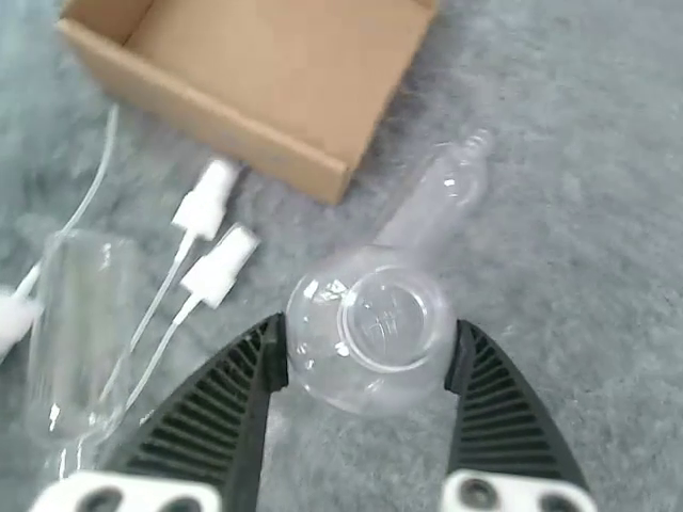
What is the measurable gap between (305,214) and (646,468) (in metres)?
0.242

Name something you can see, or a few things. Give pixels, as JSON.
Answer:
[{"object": "clear bottle", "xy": [443, 196]}]

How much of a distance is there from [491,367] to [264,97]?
0.782ft

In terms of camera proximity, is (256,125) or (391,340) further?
(256,125)

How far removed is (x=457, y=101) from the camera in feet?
0.992

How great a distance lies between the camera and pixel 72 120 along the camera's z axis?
27.6 cm

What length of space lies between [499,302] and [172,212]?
0.195 meters

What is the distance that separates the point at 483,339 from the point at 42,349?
0.232 m

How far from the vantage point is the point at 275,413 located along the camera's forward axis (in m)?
0.257

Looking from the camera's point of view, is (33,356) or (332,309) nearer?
(332,309)

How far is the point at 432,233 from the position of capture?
27.6 centimetres

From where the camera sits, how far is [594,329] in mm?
285

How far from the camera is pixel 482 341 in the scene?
0.122 meters

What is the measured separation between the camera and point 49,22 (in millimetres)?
286

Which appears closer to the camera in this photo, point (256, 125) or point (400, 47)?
point (256, 125)

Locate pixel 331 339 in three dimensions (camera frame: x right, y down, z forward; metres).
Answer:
(-0.005, 0.021, 0.125)

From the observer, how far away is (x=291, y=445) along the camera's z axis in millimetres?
255

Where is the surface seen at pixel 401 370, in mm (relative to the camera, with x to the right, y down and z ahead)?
(13, 29, 123)
